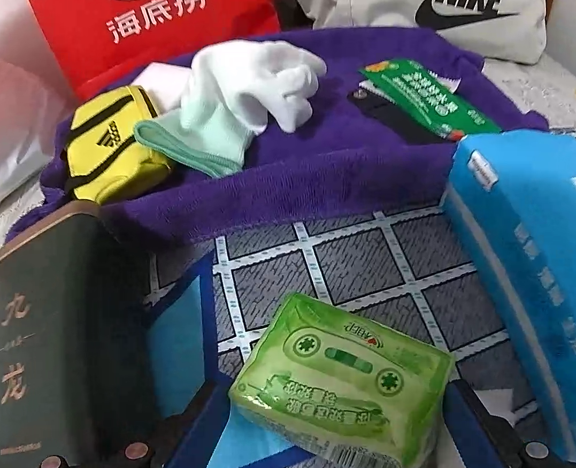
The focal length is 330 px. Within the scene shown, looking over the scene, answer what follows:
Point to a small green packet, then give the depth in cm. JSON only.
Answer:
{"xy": [428, 96], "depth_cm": 22.6}

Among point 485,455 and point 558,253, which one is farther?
point 558,253

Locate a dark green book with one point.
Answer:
[43,331]

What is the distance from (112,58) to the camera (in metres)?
0.268

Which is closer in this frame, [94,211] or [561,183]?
[561,183]

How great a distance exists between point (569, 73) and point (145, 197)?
0.547 meters

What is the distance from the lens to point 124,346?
0.124m

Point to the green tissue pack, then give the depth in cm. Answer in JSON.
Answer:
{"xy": [342, 385], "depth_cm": 9.8}

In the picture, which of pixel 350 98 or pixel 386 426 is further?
pixel 350 98

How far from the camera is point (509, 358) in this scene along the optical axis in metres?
0.120

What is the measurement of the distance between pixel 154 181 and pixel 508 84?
338 mm

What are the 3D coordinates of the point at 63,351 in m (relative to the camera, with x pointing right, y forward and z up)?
(-0.081, 0.091, -0.035)

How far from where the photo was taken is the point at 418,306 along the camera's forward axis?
143mm

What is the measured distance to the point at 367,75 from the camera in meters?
0.258

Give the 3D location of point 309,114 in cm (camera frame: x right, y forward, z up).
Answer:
(1.2, 21.3, 8.2)

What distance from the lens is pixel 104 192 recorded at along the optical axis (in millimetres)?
169

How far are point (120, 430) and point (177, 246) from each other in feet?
0.342

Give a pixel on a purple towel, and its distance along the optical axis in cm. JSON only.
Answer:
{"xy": [289, 192], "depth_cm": 16.0}

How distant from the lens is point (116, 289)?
135 mm

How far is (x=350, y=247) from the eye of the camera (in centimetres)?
16.4

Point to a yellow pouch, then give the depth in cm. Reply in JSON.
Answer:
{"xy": [112, 144], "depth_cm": 19.6}

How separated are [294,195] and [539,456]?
0.481ft
